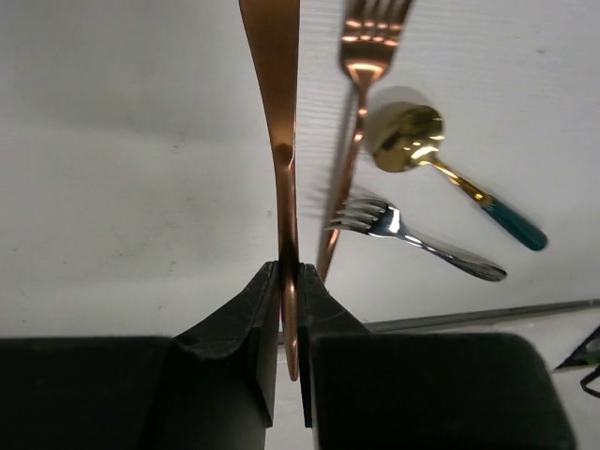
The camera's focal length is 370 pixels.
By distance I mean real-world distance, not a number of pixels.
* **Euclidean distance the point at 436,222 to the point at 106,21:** 8.2 inches
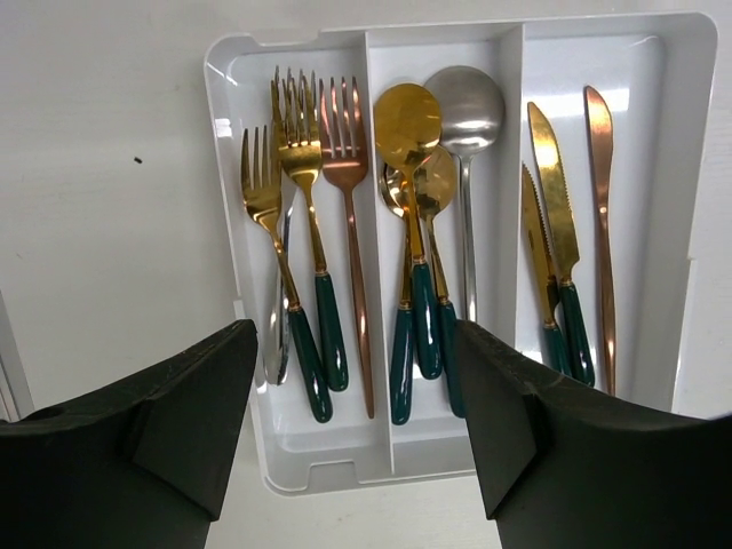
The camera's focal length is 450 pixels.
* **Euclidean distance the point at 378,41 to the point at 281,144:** 3.0 inches
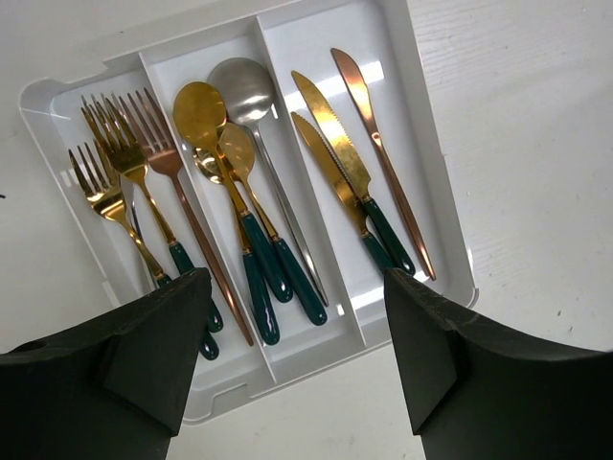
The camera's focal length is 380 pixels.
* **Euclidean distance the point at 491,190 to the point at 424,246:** 3.3 inches
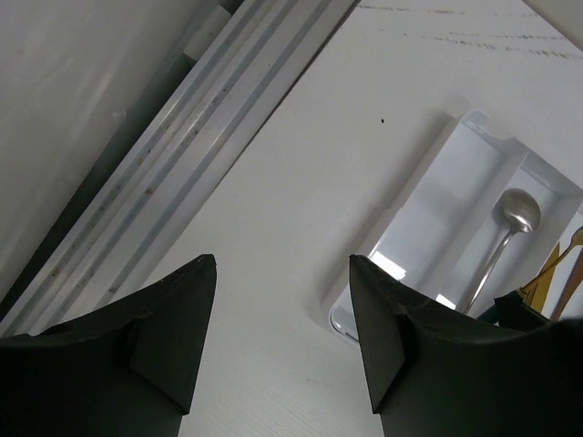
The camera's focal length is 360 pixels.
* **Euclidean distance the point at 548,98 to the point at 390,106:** 7.4 inches
